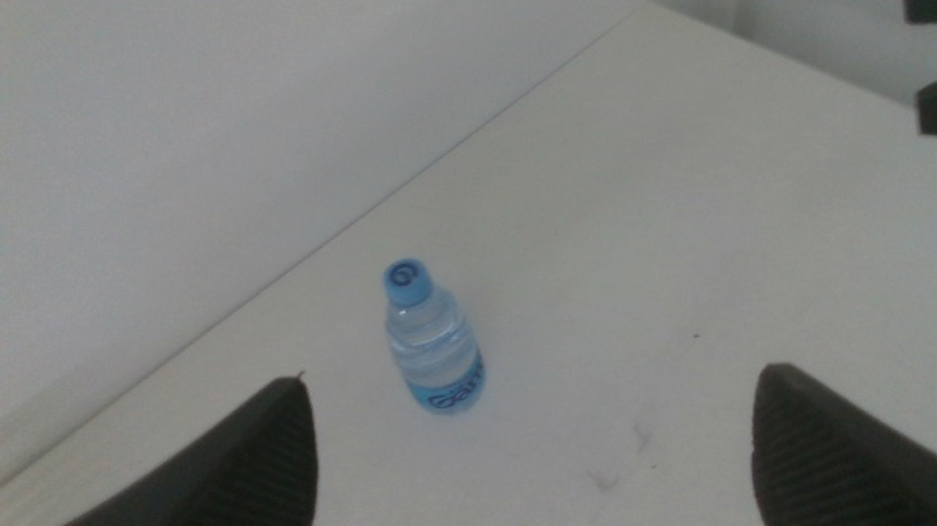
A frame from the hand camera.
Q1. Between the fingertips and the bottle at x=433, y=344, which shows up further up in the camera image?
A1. The bottle at x=433, y=344 is further up in the camera image.

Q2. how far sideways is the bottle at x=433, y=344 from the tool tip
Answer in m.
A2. Best guess: 0.057 meters left.

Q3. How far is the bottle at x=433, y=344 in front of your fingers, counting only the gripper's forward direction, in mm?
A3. Estimated 355 millimeters.

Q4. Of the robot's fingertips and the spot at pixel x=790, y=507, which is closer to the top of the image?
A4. The robot's fingertips are nearer the top of the image than the spot at pixel x=790, y=507.

